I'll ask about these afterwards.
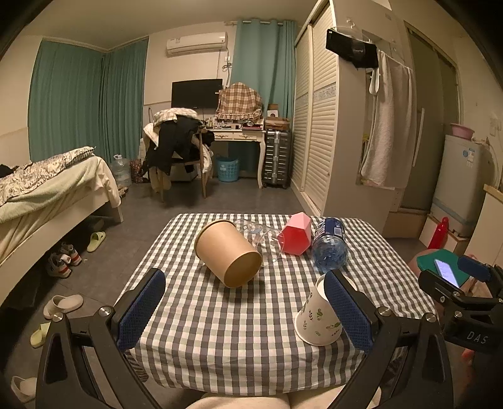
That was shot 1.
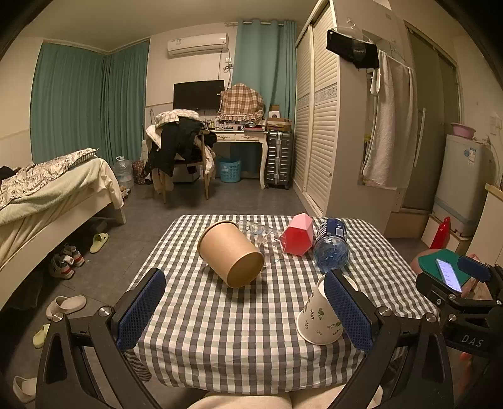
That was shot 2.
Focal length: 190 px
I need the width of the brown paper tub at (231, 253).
75 mm.
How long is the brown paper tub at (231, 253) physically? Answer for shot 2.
117 mm.
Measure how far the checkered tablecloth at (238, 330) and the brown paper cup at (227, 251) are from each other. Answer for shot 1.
115 mm.
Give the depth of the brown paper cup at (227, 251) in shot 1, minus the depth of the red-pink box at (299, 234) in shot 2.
-93 mm.
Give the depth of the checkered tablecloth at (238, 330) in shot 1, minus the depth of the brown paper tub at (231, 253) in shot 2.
-53 mm.
